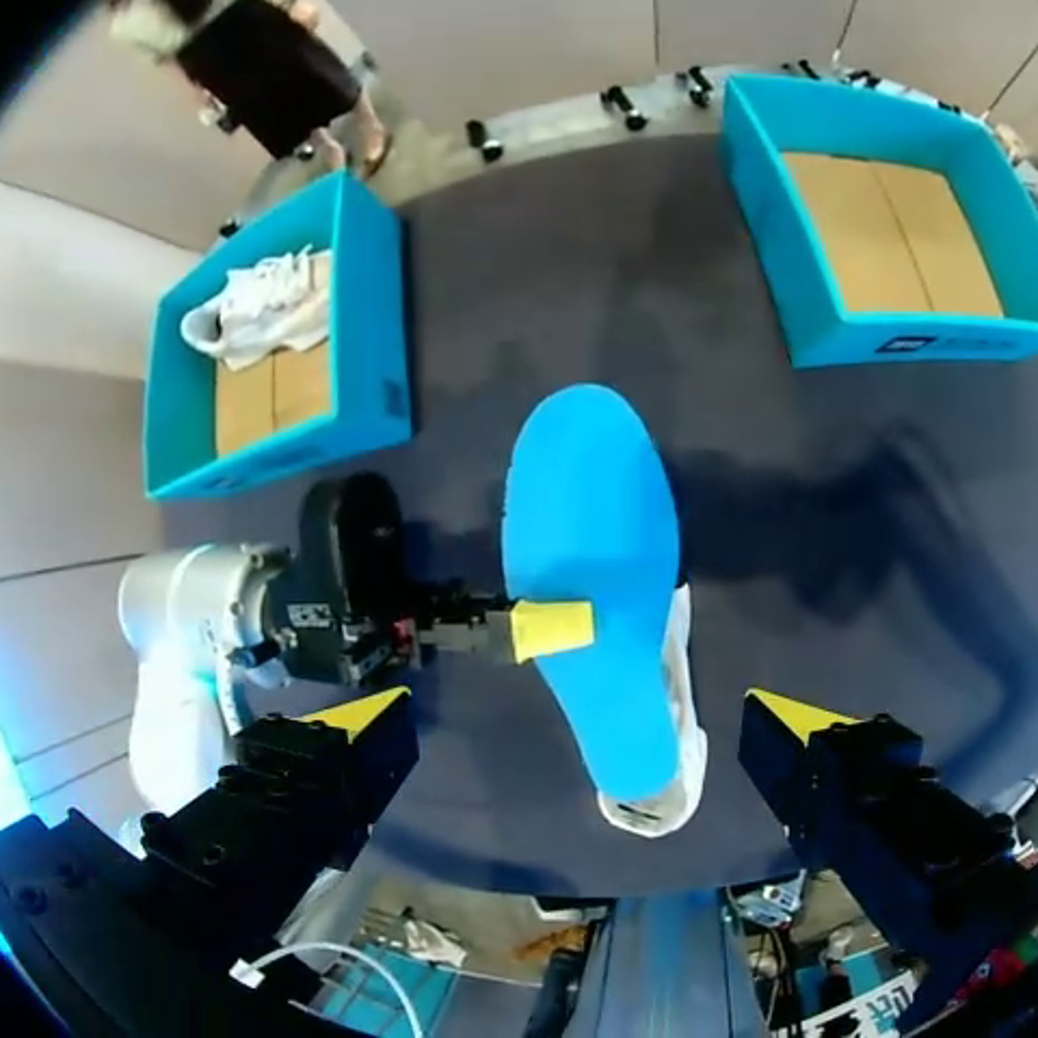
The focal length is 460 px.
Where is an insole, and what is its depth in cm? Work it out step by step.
Pixel: (589, 524)
Endpoints: (509, 592), (671, 592)
Apparent size = 671 - 509 = 162 px
Actual size ≈ 8.1 cm
Depth = focal length × actual size / apparent size = 460 × 8.1 / 162 = 23.0 cm
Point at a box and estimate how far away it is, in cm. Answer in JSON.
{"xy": [831, 334], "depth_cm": 30.1}
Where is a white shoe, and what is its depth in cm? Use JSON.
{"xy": [273, 303], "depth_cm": 38.9}
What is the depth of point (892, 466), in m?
0.401
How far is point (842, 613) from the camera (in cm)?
42.1
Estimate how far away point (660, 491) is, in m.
0.220
